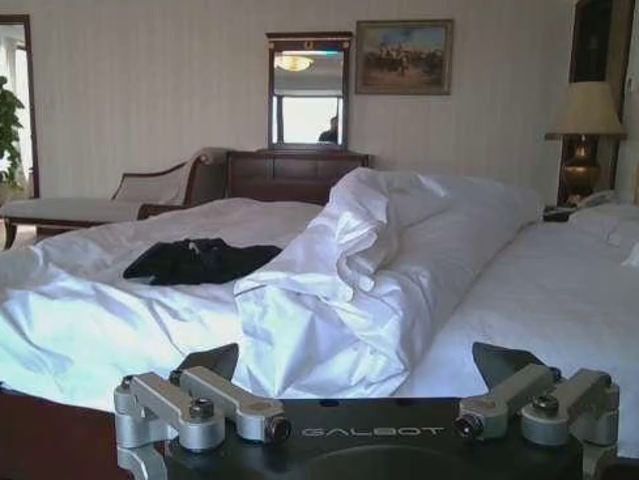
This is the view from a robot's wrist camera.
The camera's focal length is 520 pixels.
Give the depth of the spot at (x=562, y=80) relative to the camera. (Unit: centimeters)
approximately 405.9 centimeters
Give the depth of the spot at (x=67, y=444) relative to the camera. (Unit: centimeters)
approximately 105.4 centimeters
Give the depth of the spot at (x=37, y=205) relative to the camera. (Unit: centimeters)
approximately 433.4 centimeters
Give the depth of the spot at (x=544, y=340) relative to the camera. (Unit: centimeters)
approximately 91.9 centimeters
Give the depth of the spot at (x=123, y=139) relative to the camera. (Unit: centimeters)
approximately 479.9 centimeters
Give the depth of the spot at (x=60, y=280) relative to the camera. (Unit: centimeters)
approximately 106.7 centimeters
